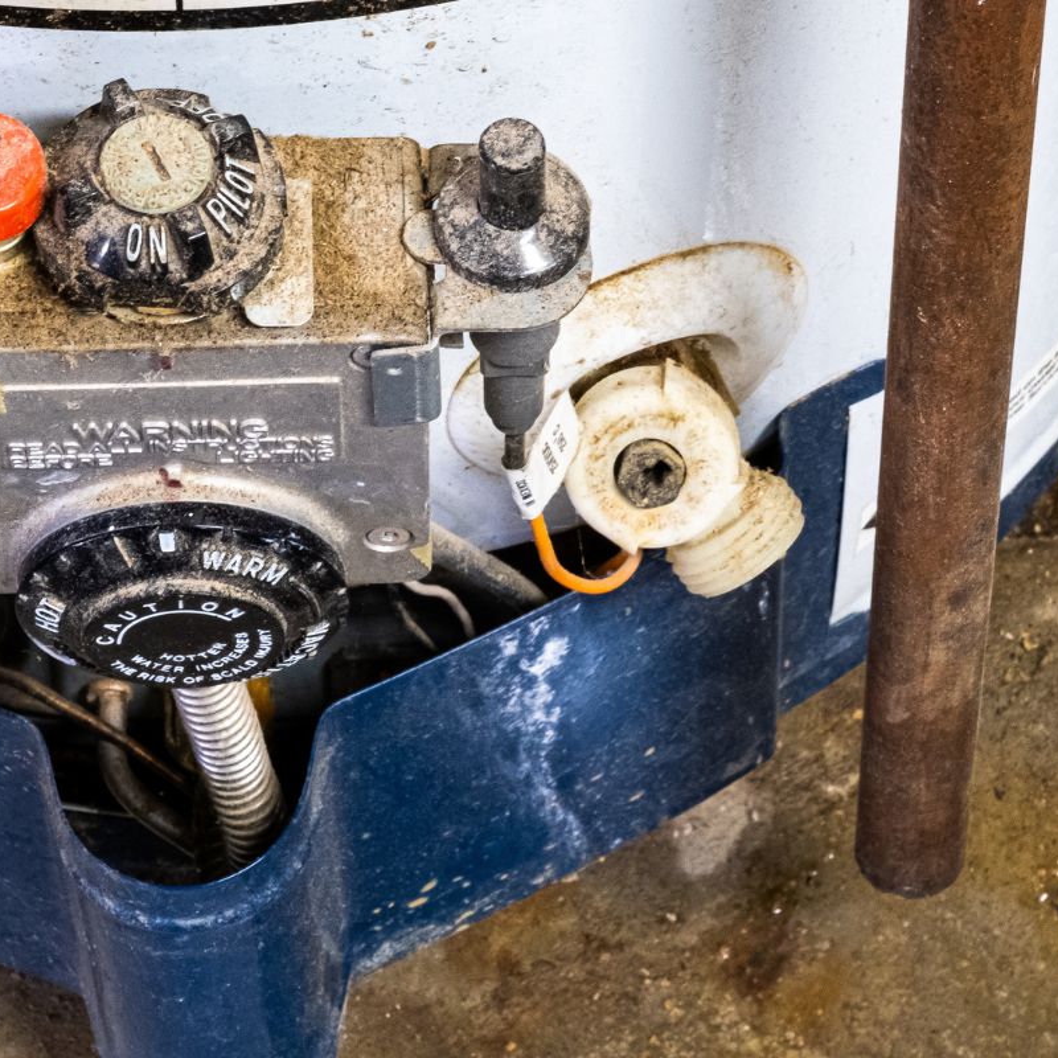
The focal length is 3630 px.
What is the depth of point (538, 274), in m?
0.630
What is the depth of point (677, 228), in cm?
70.7
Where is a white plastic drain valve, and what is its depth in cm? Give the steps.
Position in the image: (677, 480)
Endpoints: (590, 389), (766, 570)
Apparent size = sqrt((766 - 590)^2 + (570 - 389)^2) = 252 px
Physical size ≈ 5.1 cm
Distance = focal length * physical size / apparent size = 3630 * 5.1 / 252 = 73.5 cm
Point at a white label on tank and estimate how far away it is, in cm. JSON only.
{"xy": [876, 445], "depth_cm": 79.9}
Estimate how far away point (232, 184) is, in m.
0.616
